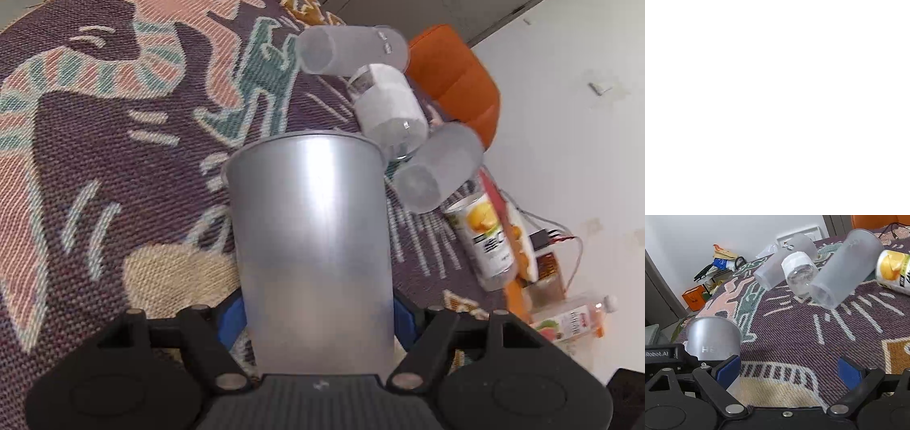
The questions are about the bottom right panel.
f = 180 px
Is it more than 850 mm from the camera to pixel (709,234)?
Yep.
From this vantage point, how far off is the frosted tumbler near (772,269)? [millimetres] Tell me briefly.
Measured from the camera, the frosted tumbler near (772,269) is 369 mm away.
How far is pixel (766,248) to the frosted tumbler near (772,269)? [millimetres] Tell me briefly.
The segment joining pixel (766,248) and the frosted tumbler near (772,269) has a length of 1421 mm.
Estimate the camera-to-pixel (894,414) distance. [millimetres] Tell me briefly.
Pixel (894,414) appears at a camera distance of 46 mm.
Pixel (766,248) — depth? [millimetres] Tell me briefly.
Seen from the camera, pixel (766,248) lies at a depth of 1647 mm.
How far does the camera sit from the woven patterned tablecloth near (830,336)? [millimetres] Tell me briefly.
The range from the camera to the woven patterned tablecloth near (830,336) is 226 mm.
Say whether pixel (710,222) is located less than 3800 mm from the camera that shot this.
Yep.
